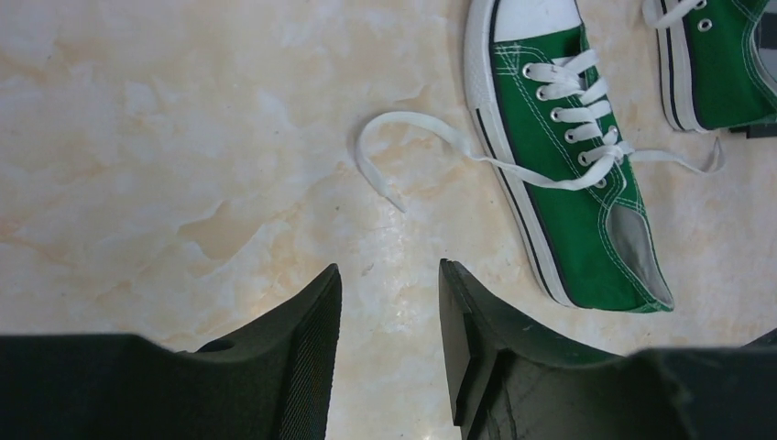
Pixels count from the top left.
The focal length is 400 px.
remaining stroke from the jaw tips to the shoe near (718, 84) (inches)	8.5
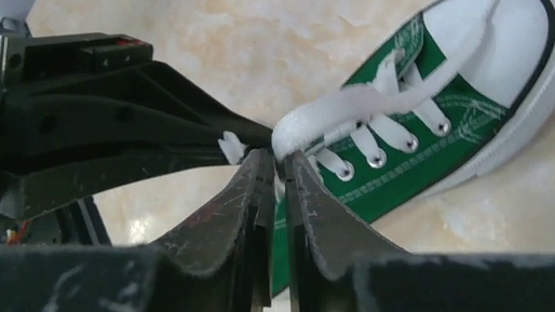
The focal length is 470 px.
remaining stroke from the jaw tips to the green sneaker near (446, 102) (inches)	2.3
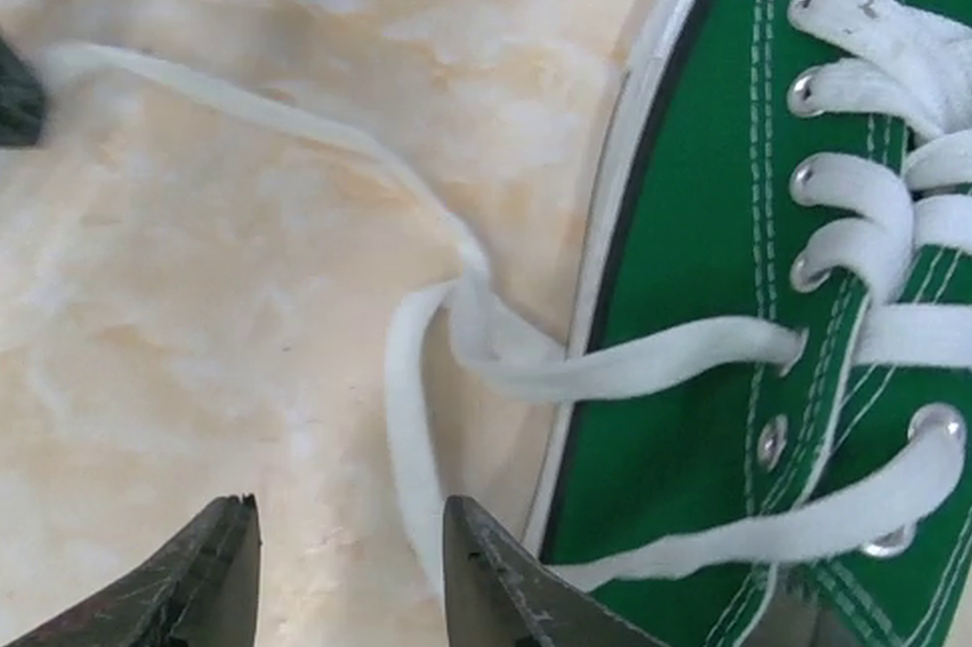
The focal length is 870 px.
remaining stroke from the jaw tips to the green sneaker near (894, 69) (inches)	2.1
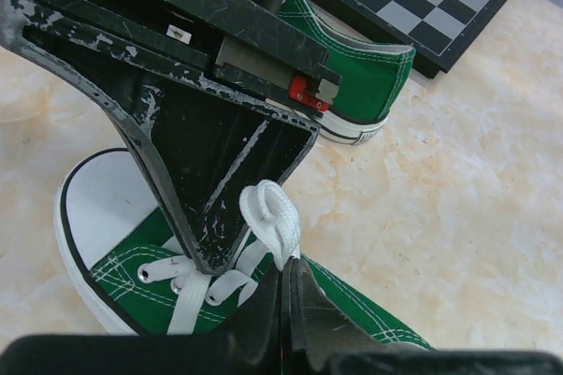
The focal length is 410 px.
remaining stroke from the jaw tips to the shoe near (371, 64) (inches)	6.6
